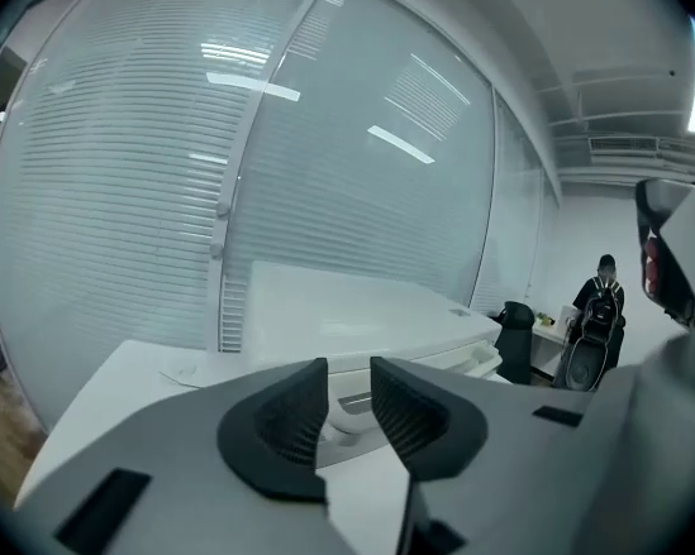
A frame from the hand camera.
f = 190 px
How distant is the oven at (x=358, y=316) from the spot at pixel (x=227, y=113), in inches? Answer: approximately 21.6 inches
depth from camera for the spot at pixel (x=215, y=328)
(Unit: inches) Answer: approximately 16.6 inches
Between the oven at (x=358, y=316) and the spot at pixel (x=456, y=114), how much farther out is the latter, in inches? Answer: approximately 15.5 inches
